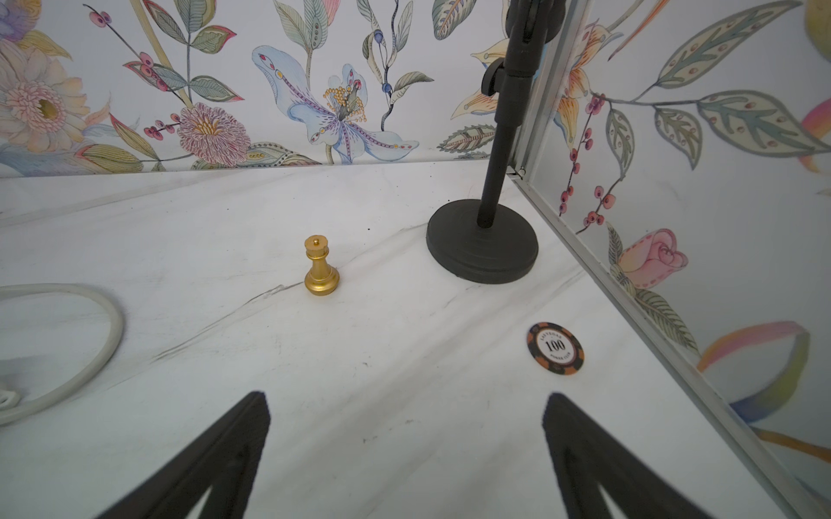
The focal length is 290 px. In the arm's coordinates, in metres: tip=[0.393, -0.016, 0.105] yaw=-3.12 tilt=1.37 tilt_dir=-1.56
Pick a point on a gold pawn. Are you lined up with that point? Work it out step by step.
Gold pawn: pixel (321, 278)
Spot straight below the gripper: (401, 502)
Gap right in the image ~ -0.070 m
Gap up in the image ~ 0.135 m
Image right, in the arm's axes = (cos(yaw), sin(yaw)) = (cos(-3.12), sin(-3.12)) = (-1.000, -0.022)
Image up, in the arm's axes = (-sin(yaw), cos(yaw)) = (0.022, -1.000)
Move = gap right * image right + gap up * image up = -0.070 * (-1.000, -0.022) + 0.135 * (0.022, -1.000) = (0.073, -0.133) m
Goal = tip + move = (0.393, -0.016) + (0.073, -0.133) = (0.466, -0.149) m
Length of the move = sqrt(0.073**2 + (-0.133)**2) = 0.152 m
Lined up (within 0.02 m)? 0.152 >= 0.02, so no
